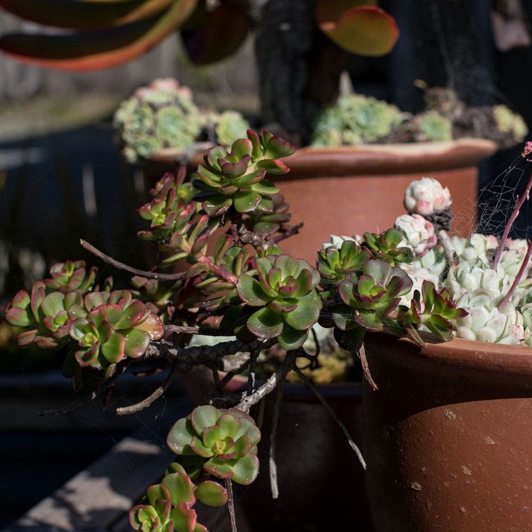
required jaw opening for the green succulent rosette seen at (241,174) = 7 cm
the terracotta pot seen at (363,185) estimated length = 28 cm
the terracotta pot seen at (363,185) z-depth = 121 cm
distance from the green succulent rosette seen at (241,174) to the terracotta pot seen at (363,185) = 34 cm
